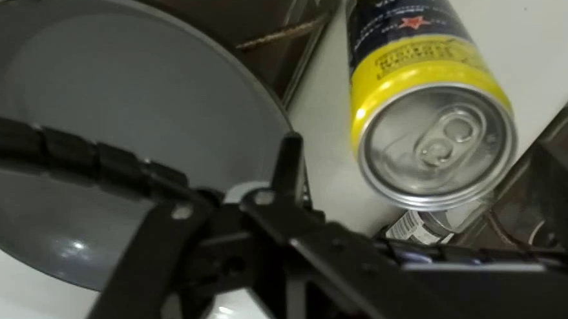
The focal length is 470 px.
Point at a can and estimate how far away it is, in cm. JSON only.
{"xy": [432, 123], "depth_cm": 16.4}
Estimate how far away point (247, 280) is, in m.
0.117
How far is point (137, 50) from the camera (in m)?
0.265
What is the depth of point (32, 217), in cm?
29.8
